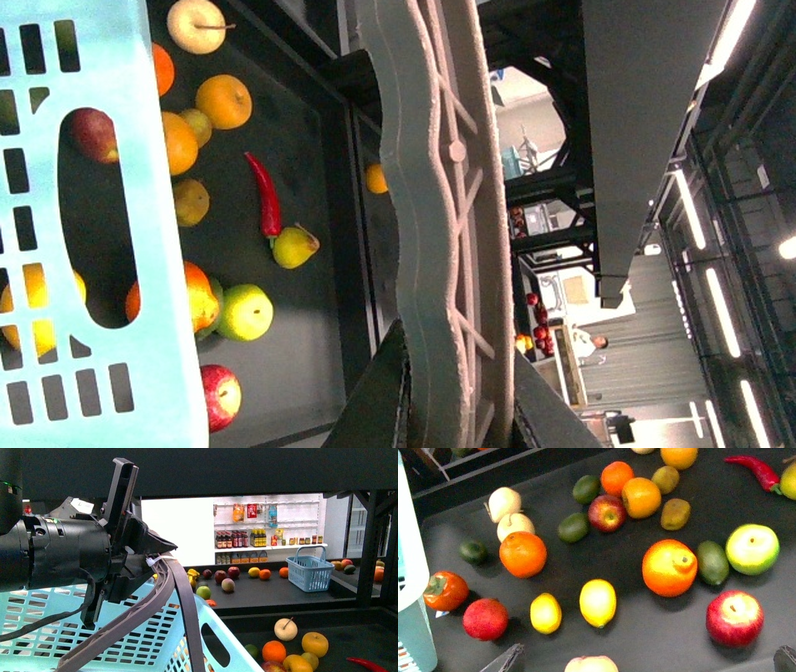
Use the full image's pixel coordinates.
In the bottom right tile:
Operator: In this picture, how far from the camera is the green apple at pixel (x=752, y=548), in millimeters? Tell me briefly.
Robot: The green apple at pixel (x=752, y=548) is at a depth of 490 millimeters.
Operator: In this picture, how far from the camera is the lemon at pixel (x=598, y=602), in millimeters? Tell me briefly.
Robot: The lemon at pixel (x=598, y=602) is at a depth of 525 millimeters.
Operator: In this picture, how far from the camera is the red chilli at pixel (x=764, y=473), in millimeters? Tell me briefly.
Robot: The red chilli at pixel (x=764, y=473) is at a depth of 617 millimeters.
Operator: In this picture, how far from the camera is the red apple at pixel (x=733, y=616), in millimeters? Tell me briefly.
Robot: The red apple at pixel (x=733, y=616) is at a depth of 428 millimeters.
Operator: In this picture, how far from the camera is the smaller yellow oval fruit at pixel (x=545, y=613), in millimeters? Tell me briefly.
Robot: The smaller yellow oval fruit at pixel (x=545, y=613) is at a depth of 554 millimeters.
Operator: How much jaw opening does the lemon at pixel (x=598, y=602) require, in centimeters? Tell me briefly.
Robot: To grasp the lemon at pixel (x=598, y=602), the gripper must open about 6.6 centimeters.
